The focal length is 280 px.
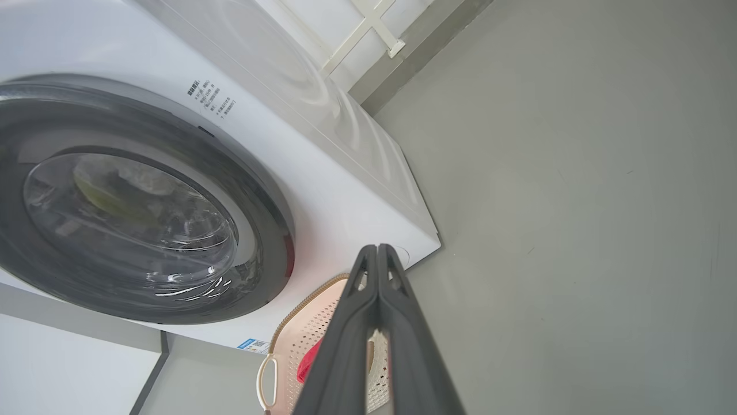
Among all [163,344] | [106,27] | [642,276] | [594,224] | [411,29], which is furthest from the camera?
[163,344]

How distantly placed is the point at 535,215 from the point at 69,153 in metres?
0.614

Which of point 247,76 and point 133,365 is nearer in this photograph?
point 247,76

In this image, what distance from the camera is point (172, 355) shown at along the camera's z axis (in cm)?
131.4

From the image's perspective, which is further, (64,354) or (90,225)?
(64,354)

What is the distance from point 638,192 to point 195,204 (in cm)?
59.2

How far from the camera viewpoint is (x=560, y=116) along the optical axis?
482 mm

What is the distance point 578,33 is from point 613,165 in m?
0.344

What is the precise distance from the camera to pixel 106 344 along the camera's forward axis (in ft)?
3.689

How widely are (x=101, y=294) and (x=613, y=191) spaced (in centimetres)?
81.0

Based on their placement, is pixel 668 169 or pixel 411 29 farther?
pixel 411 29

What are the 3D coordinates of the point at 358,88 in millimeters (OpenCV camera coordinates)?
(-35, -439, 1049)

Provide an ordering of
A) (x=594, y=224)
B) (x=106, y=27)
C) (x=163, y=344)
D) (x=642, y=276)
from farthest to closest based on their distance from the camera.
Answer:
(x=163, y=344), (x=594, y=224), (x=642, y=276), (x=106, y=27)

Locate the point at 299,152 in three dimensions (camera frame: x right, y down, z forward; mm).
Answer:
(-87, -67, 352)

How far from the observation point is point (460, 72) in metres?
0.790

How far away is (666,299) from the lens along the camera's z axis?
0.899 feet

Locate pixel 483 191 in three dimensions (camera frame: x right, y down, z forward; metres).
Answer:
(0.215, -0.027, 0.525)

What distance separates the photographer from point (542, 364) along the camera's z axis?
0.326 metres

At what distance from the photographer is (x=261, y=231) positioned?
39.1 centimetres

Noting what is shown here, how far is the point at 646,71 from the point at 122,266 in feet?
2.952

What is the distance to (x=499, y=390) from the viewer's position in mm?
345

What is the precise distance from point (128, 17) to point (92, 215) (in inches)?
11.83

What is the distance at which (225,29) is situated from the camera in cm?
36.4
